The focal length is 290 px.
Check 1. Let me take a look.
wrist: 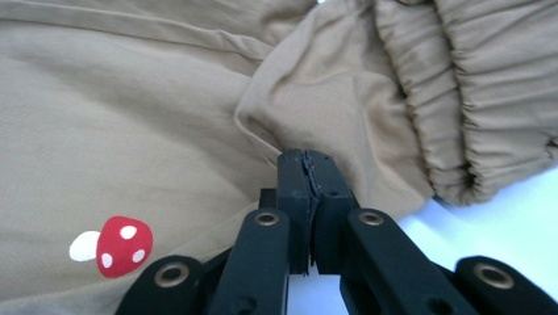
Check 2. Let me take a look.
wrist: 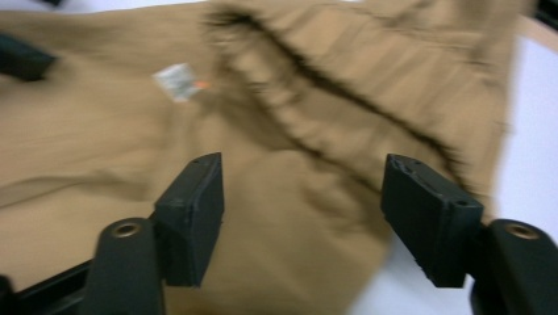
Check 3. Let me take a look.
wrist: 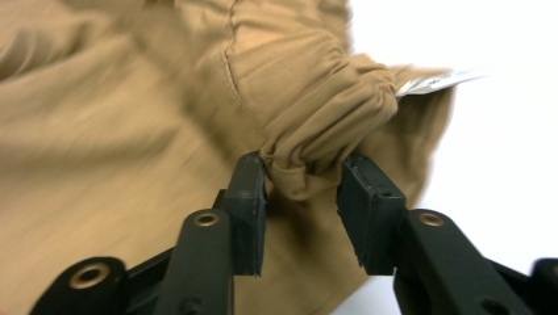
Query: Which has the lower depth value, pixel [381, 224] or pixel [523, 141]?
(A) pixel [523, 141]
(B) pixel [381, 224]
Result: B
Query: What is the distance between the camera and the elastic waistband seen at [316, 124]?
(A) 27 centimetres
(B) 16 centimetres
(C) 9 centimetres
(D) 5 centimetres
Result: C
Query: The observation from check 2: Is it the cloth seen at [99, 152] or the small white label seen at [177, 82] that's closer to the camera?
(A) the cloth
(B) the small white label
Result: A
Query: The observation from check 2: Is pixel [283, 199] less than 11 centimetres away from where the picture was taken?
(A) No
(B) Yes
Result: A
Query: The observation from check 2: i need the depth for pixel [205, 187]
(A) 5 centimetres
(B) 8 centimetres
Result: B
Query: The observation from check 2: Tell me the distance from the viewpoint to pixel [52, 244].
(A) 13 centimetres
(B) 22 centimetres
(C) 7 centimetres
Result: A
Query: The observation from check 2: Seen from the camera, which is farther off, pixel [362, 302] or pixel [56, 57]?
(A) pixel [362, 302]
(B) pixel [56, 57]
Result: B
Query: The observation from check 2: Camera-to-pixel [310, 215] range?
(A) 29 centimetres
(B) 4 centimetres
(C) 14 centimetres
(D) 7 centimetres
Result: C
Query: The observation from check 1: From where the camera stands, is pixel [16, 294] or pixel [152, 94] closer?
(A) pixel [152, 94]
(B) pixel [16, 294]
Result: B
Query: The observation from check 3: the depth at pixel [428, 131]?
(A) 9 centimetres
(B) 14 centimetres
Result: B
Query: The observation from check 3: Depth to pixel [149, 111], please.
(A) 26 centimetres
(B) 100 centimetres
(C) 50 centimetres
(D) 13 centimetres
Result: D
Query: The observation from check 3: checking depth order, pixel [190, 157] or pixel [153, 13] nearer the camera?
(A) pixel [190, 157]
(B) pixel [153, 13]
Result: A
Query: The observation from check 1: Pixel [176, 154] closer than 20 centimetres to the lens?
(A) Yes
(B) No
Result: A
